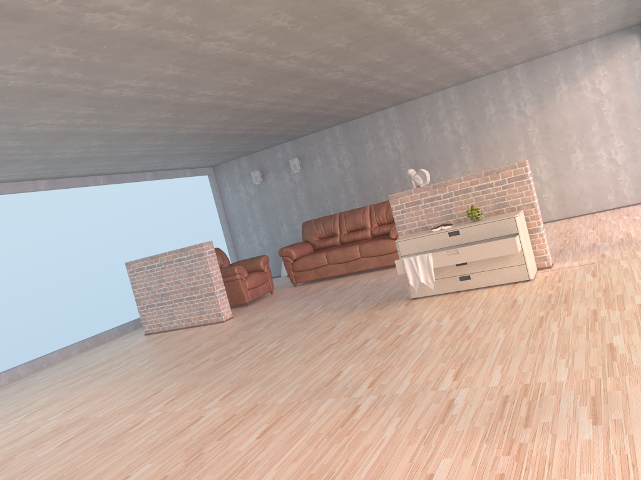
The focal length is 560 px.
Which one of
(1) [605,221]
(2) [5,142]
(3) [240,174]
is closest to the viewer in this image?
(2) [5,142]

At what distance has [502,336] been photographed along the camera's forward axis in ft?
11.8

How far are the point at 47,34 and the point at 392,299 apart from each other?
390cm

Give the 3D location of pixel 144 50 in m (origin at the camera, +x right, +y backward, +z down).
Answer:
(-1.22, -3.84, -1.32)

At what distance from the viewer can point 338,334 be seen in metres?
4.84

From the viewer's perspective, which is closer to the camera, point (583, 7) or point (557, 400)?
point (557, 400)

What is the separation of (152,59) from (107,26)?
2.47 feet

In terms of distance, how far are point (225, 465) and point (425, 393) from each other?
1102mm

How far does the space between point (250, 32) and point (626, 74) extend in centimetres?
627

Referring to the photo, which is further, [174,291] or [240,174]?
[240,174]

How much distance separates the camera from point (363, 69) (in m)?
6.10

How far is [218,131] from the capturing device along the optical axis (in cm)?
757

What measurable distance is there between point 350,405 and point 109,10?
8.48ft

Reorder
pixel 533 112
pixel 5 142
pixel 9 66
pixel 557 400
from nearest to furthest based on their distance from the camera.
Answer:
pixel 557 400 → pixel 9 66 → pixel 5 142 → pixel 533 112

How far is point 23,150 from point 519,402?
17.8ft

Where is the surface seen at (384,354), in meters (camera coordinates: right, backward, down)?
(0.45, -3.91, 0.80)

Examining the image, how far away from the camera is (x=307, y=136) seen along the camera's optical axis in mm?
10219

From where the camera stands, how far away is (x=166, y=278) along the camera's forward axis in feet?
24.4

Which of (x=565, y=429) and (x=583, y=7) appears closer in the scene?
(x=565, y=429)

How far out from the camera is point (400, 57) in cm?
600

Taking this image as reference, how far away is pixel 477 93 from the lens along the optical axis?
881cm

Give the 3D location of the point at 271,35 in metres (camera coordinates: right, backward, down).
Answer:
(-0.37, -4.23, -1.56)

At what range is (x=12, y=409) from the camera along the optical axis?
17.2 ft
